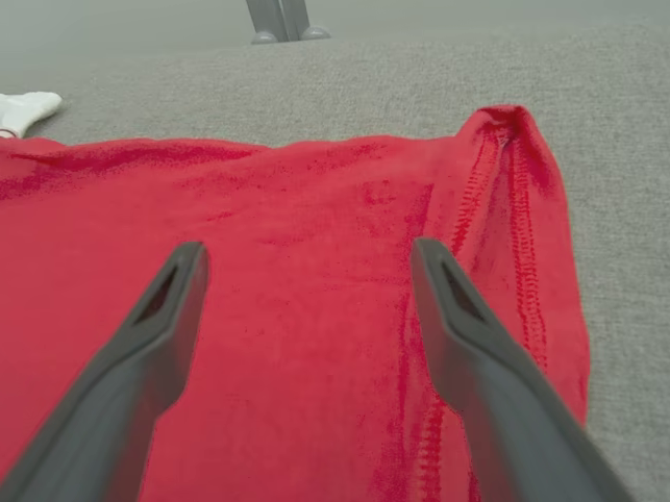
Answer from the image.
How far back from the lens is the surface at 661,67 (inches)?
Answer:
about 9.6 inches
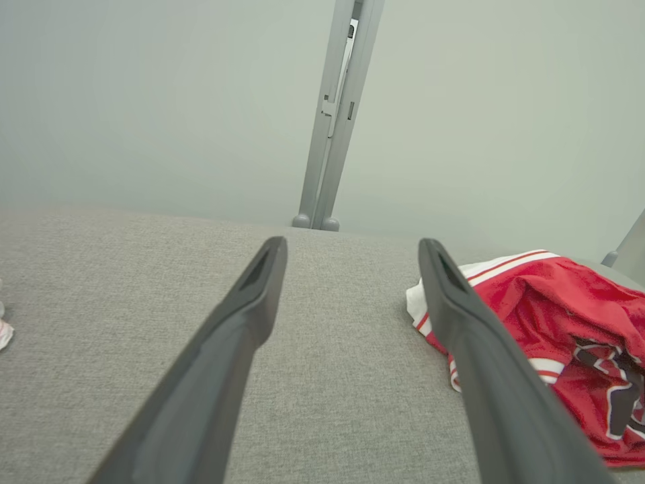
How far back from the lens is the surface at 462,232 (inches)?
Answer:
about 34.0 inches
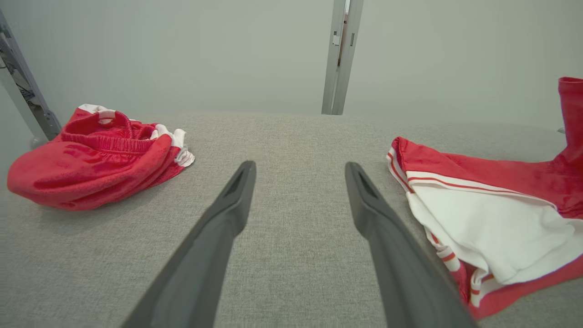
How far back from the lens is the surface at 68,172 (inches)?
Answer:
about 7.6 inches
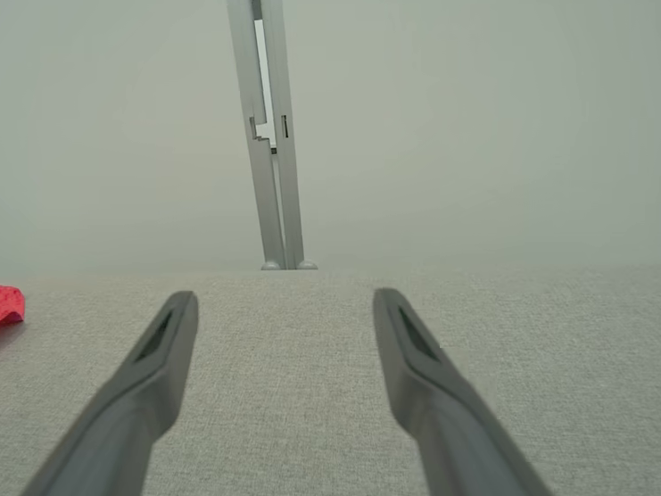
How far back from the lens is the surface at 541,38 (inches)?
Answer:
about 26.6 inches
